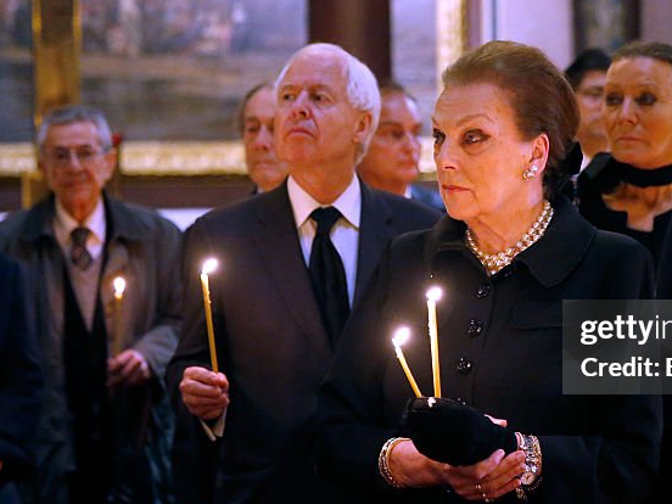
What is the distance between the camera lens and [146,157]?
11227mm

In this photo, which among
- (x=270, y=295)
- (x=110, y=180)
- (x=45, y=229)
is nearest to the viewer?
(x=270, y=295)

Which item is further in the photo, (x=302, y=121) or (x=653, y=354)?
(x=302, y=121)

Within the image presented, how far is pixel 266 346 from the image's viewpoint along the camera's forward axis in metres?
3.55

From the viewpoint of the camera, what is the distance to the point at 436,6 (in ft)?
39.2

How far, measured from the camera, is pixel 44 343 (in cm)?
511

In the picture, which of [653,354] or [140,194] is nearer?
[653,354]

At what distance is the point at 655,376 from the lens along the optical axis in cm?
275

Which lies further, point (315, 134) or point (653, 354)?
point (315, 134)

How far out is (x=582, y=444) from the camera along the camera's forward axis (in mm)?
2635

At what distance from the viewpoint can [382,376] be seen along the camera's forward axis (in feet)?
9.26

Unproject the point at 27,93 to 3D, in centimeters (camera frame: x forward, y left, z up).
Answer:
(1109, 225, 116)

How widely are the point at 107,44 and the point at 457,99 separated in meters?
8.87

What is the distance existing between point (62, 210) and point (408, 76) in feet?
22.3

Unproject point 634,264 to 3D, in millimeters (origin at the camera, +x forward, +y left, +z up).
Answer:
(2747, -554, -24)

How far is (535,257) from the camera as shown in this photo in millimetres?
2748

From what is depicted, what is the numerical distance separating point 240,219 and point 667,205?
130 centimetres

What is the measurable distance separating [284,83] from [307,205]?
34 centimetres

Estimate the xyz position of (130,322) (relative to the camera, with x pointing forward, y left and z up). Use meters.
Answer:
(5.21, 0.70, -0.24)

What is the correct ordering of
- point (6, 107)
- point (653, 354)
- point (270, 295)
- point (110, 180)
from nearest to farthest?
point (653, 354) → point (270, 295) → point (110, 180) → point (6, 107)

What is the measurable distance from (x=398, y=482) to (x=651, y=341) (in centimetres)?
54

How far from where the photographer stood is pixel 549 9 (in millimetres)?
11750

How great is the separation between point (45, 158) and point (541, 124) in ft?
9.78
